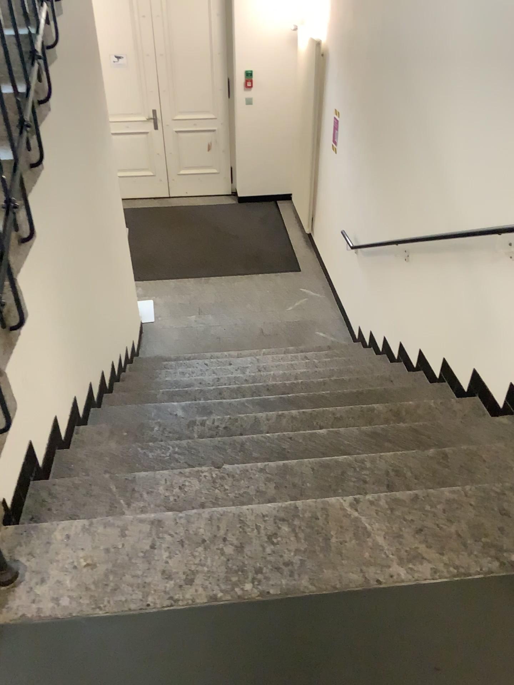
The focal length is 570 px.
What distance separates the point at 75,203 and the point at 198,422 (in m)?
1.24

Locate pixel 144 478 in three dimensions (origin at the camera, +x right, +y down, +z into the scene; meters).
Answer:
(-0.40, 0.52, 2.04)

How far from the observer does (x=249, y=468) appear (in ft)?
6.90

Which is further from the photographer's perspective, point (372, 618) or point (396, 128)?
point (396, 128)

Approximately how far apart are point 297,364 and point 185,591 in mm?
2745

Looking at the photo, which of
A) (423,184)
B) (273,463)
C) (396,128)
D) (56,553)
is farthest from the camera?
(396,128)

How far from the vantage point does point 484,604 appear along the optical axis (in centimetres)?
144

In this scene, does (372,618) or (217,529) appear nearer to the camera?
(372,618)

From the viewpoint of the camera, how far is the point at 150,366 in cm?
423

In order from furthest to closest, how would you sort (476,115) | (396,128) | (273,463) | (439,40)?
(396,128) → (439,40) → (476,115) → (273,463)

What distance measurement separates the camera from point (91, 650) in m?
1.35

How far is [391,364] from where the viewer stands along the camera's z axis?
401 centimetres

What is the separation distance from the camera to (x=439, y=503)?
1.75 metres

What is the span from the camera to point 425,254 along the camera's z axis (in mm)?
3348

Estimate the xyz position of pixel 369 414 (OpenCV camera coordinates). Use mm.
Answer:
(541, 380, 2711)

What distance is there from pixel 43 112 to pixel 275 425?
64.3 inches

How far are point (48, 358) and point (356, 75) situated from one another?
3602mm

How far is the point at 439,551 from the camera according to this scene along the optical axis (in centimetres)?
157

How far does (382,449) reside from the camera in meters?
2.21

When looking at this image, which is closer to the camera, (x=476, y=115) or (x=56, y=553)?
(x=56, y=553)

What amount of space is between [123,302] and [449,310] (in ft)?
7.06

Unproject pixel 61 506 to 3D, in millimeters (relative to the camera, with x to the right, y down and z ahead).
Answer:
(-633, 556, 1850)

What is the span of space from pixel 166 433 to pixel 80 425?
43 centimetres
